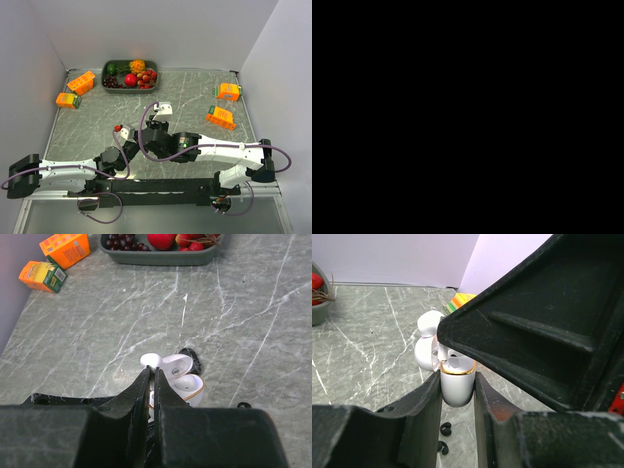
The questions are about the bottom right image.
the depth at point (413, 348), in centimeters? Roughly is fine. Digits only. 50
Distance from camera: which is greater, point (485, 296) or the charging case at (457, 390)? charging case at (457, 390)
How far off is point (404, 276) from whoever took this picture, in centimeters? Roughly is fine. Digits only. 74
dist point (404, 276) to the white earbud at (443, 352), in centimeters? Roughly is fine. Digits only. 72
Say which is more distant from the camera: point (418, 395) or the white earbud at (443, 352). white earbud at (443, 352)
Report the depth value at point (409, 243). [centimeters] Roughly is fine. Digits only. 66
